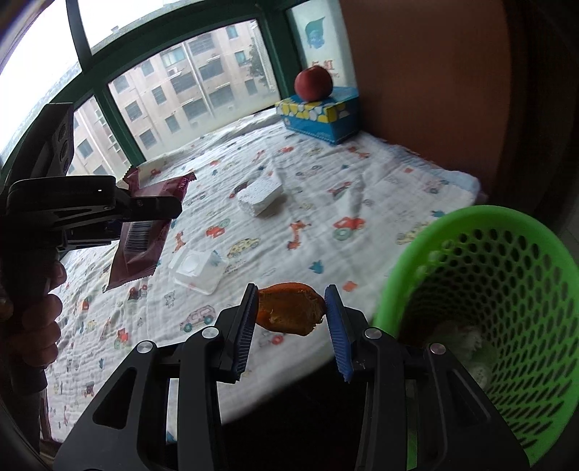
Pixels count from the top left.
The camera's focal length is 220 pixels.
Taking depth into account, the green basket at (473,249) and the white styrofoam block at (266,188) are 12.0 inches apart.
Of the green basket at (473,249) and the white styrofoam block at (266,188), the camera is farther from the white styrofoam block.
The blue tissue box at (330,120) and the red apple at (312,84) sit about 4.0 inches from each other.
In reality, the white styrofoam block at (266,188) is 3.0 inches wide.
